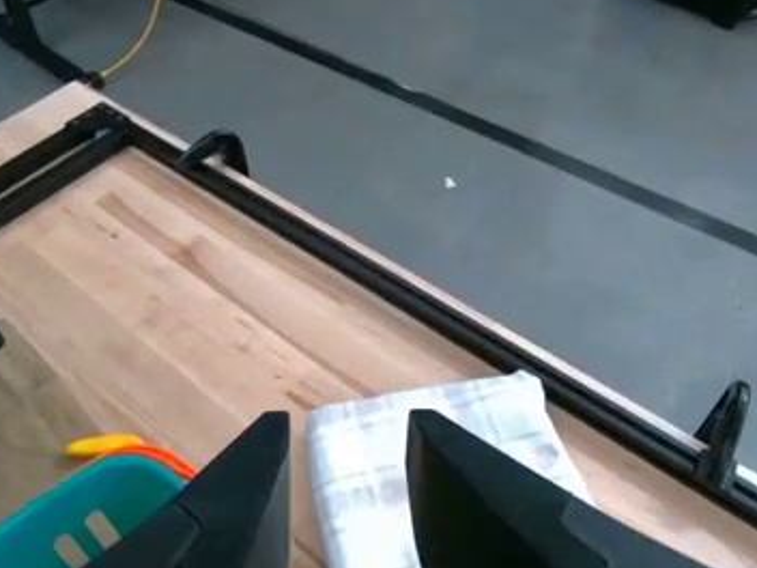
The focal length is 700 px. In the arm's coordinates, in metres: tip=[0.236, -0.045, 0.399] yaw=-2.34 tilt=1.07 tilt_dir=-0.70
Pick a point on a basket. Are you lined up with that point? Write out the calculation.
Basket: at (74, 521)
Going straight down, the gripper lands: below the image
Offset right in the image: about -0.209 m
Offset up in the image: about 0.153 m
Image right, in the arm's axes = (cos(yaw), sin(yaw)) = (cos(-2.34), sin(-2.34)) = (-0.696, -0.718)
Image up, in the arm's axes = (-sin(yaw), cos(yaw)) = (0.718, -0.696)
Move = offset right * image right + offset up * image up = -0.209 * (-0.696, -0.718) + 0.153 * (0.718, -0.696) = (0.255, 0.044) m
Goal = tip + move = (0.236, -0.045) + (0.255, 0.044) = (0.491, -0.001) m
Length of the move = sqrt(0.255^2 + 0.044^2) = 0.259 m
Lined up (within 0.02 m)? 0.259 >= 0.02, so no
